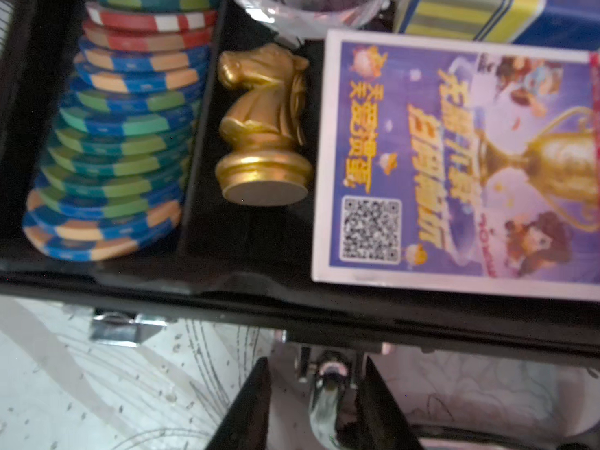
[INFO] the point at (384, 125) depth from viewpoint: 6.6 cm
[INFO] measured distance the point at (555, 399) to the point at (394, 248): 9.7 cm
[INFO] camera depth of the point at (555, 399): 9.8 cm
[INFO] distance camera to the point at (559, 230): 6.3 cm
